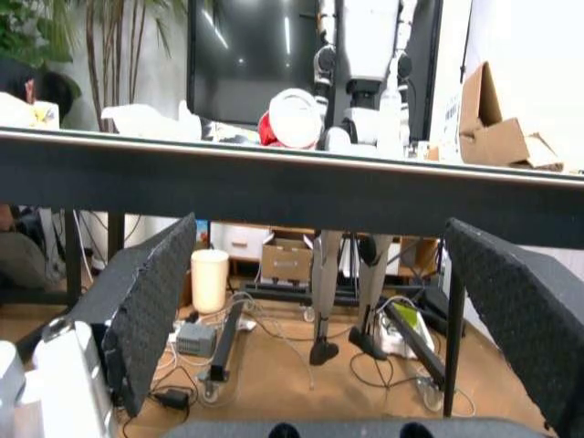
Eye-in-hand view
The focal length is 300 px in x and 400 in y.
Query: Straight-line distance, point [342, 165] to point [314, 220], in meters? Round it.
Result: Somewhere around 0.04 meters.
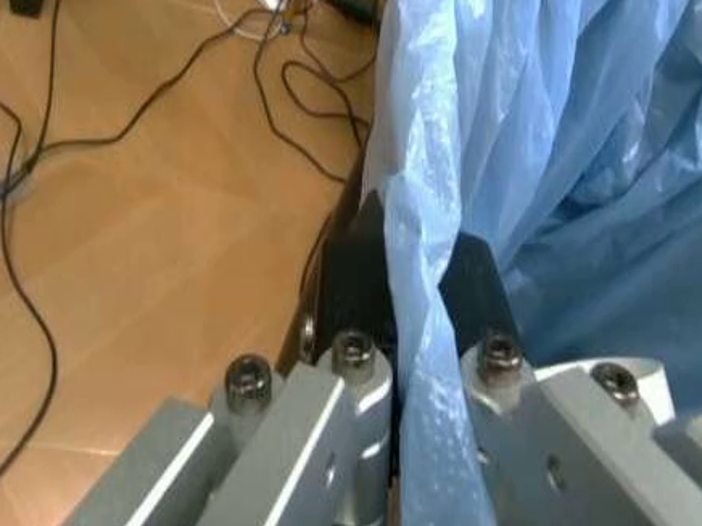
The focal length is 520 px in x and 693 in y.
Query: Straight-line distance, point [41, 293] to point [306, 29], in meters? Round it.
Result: Somewhere around 0.74 meters.
